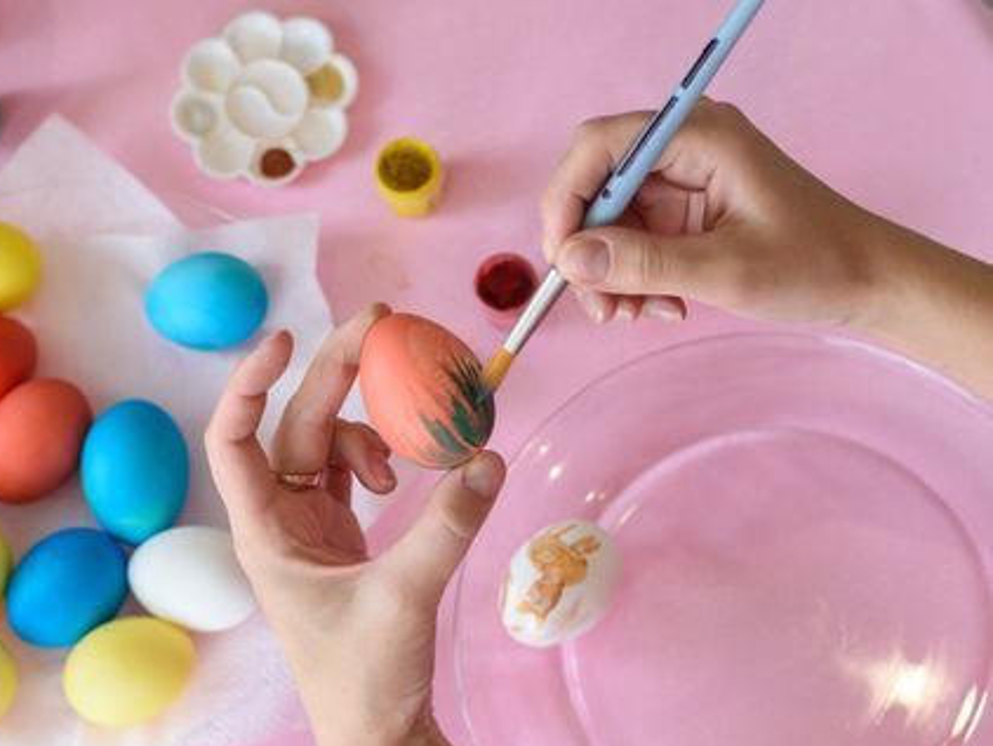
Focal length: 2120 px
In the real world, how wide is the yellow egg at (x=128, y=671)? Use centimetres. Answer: 4.1 cm
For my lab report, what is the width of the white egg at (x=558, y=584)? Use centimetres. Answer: 4.1 cm
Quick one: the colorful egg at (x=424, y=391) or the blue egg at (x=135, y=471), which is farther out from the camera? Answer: the blue egg
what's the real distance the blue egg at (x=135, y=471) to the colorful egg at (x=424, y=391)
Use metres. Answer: 0.164 m
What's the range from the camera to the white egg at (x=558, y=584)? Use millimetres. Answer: 819 mm
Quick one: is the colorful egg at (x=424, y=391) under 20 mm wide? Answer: no
